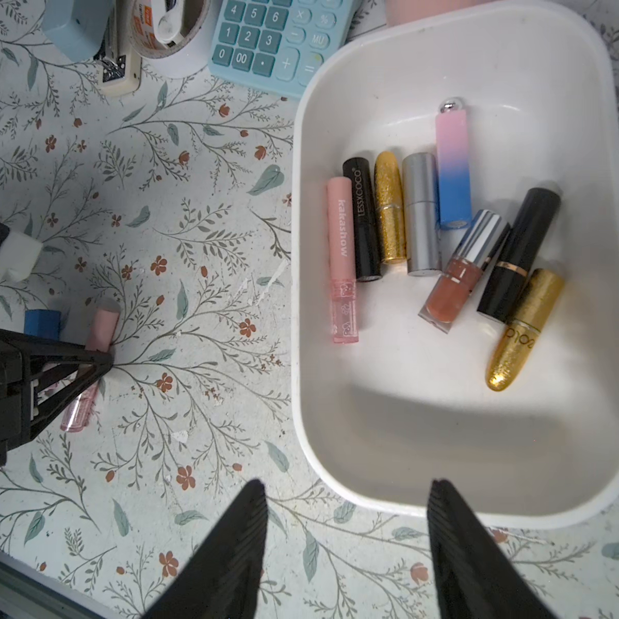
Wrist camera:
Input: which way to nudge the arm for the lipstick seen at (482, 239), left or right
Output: Right
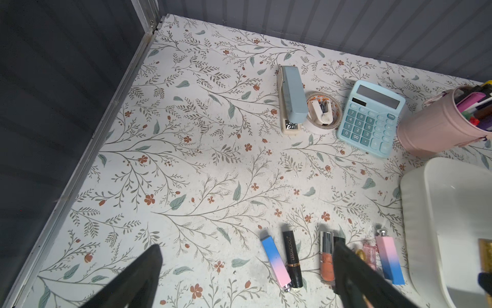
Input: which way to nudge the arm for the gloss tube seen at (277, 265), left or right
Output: Right
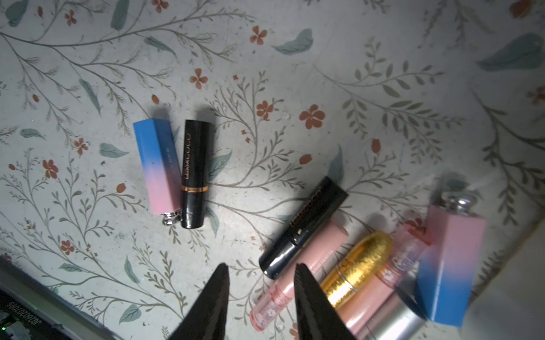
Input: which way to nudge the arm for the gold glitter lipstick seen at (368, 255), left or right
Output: Right
